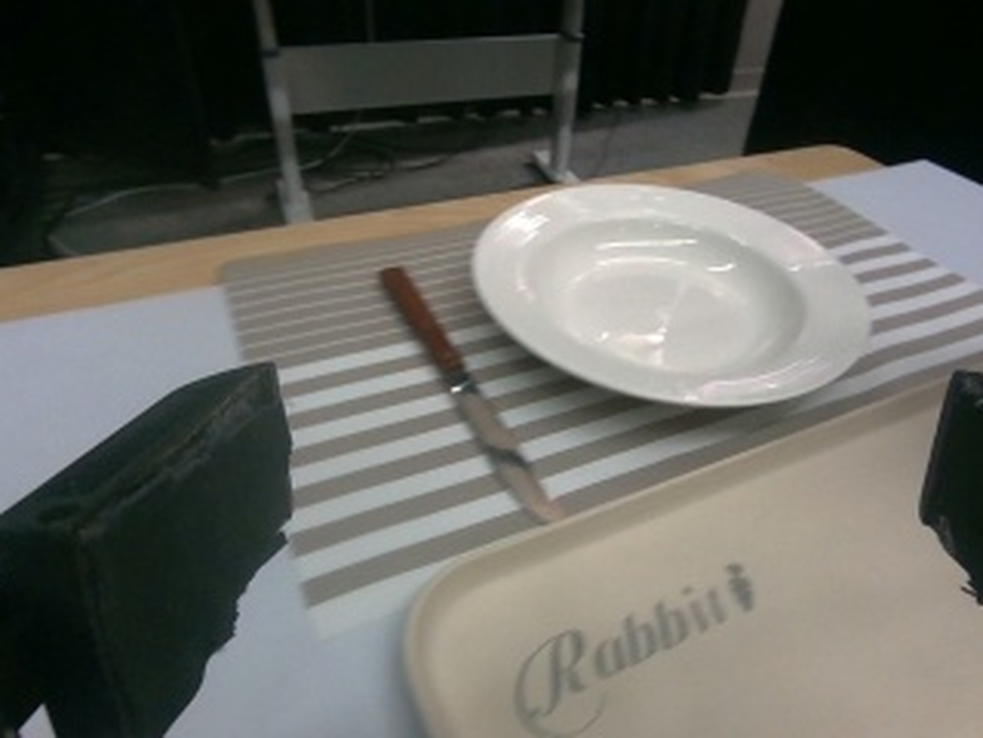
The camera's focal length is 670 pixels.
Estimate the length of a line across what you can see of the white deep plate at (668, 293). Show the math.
Physical size ≈ 20.6 cm
Opposite edges: (475, 267), (867, 323)
Size in pixels = √((867 - 475)² + (323 - 267)²) = 396 px
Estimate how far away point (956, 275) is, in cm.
45.8
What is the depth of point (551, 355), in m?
0.30
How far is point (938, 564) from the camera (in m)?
0.27
